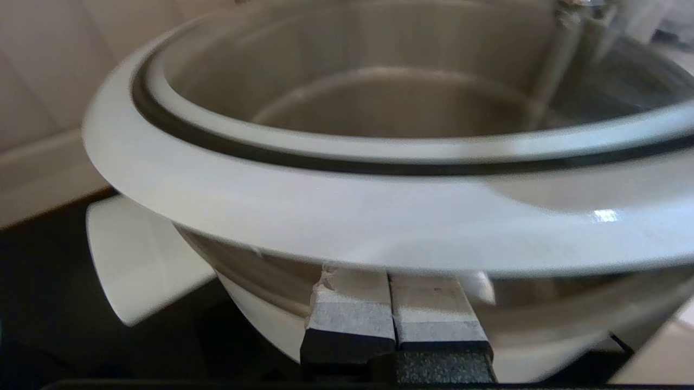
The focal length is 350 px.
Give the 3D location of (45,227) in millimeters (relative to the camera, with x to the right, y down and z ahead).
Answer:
(-268, 25, 309)

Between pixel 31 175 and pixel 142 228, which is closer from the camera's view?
pixel 142 228

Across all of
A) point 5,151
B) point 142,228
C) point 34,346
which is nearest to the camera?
point 142,228

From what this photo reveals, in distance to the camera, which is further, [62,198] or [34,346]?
[62,198]

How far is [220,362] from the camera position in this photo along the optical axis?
218 millimetres

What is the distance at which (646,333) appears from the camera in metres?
0.225

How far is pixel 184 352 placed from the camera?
0.223 meters

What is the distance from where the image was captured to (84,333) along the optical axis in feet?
0.769

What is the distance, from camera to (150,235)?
6.72 inches

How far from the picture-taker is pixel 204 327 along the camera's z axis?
233 mm

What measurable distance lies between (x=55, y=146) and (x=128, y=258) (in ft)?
0.879

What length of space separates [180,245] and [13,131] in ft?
0.951

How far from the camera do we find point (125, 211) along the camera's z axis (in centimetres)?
17.9

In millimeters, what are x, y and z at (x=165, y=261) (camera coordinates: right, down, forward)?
(-86, 29, 166)

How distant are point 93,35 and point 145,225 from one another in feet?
0.840

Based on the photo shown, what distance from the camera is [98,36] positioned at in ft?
1.056

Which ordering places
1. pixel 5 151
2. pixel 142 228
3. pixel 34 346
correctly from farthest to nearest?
pixel 5 151 → pixel 34 346 → pixel 142 228

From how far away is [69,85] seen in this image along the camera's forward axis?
0.329 metres

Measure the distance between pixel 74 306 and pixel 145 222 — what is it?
13.7 centimetres

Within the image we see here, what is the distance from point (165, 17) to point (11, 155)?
7.69 inches

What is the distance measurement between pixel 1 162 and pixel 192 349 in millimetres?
280

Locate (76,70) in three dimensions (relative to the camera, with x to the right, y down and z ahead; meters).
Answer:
(-0.254, -0.121, 0.326)
